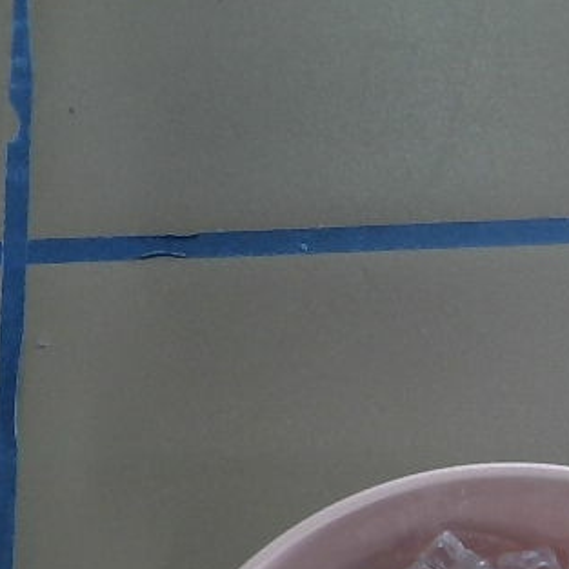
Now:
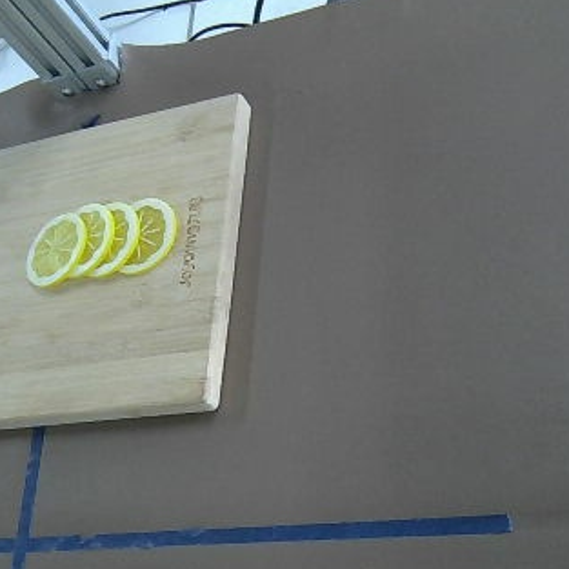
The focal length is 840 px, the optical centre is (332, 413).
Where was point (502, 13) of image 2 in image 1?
out of view
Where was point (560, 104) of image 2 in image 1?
out of view
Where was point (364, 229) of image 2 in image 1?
out of view
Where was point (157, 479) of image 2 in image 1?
out of view
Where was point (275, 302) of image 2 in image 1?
out of view
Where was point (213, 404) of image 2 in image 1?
out of view
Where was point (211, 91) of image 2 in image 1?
out of view
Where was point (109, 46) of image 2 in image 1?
out of view
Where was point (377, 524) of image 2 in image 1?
out of view
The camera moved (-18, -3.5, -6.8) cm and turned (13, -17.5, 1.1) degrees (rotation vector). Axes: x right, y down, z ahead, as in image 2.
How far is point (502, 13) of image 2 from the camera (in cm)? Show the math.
In image 1: out of view, so can't triangulate
Depth by eye ≈ 56.5 cm
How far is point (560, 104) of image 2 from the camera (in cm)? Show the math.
In image 1: out of view, so can't triangulate
Depth by eye ≈ 52.5 cm
